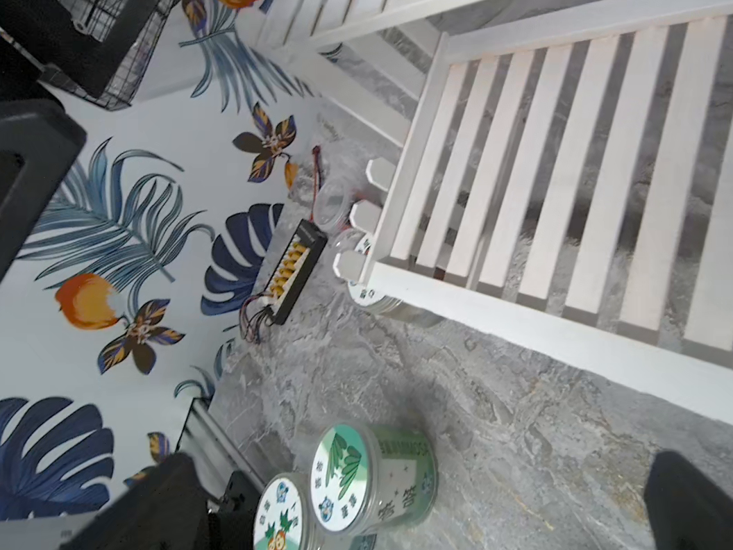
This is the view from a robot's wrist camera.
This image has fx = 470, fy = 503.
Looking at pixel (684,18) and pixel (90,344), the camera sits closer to pixel (684,18).
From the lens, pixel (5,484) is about 72 centimeters away.
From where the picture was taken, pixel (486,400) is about 43 centimeters away.
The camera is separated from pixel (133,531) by 8 centimeters.
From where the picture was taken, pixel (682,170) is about 22 centimeters away.
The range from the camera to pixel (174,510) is 10 centimeters.
